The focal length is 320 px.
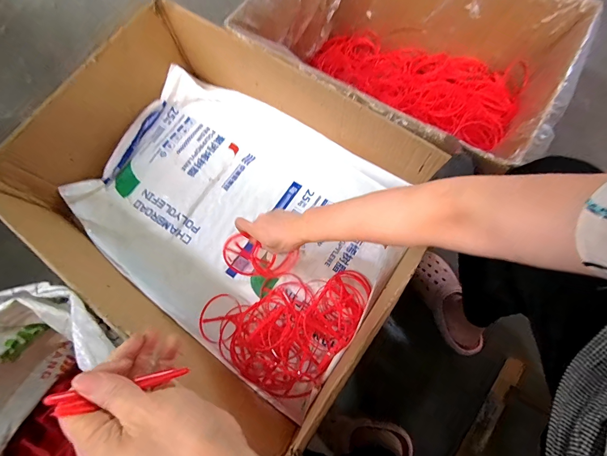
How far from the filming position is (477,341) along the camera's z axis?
0.675m

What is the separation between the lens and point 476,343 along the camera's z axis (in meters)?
0.673

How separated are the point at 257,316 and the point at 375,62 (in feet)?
2.374

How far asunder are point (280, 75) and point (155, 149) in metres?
0.334

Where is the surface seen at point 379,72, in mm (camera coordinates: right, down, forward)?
(202, -410, 835)

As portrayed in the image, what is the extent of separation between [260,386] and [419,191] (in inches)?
16.44

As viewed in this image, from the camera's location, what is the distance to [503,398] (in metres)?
0.658

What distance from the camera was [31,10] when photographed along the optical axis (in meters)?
1.029

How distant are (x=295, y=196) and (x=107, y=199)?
39.4 cm

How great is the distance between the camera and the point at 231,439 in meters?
0.200

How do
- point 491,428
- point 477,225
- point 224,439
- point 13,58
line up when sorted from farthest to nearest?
point 13,58, point 491,428, point 477,225, point 224,439

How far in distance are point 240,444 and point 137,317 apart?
1.127 feet

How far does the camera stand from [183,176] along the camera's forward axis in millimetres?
688

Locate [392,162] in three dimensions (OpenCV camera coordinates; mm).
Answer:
(158, -117, 563)

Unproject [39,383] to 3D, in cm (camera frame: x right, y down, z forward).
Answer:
(-44.6, 26.2, 53.6)

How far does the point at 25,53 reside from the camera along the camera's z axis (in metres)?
1.001

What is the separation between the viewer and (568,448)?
1.038ft

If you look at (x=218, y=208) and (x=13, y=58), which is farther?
(x=13, y=58)

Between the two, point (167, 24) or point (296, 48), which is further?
point (296, 48)

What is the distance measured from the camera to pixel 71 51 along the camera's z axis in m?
1.057

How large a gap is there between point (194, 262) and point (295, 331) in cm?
25.0

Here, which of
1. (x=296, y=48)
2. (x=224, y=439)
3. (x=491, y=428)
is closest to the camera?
(x=224, y=439)

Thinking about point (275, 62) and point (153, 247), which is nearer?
point (275, 62)
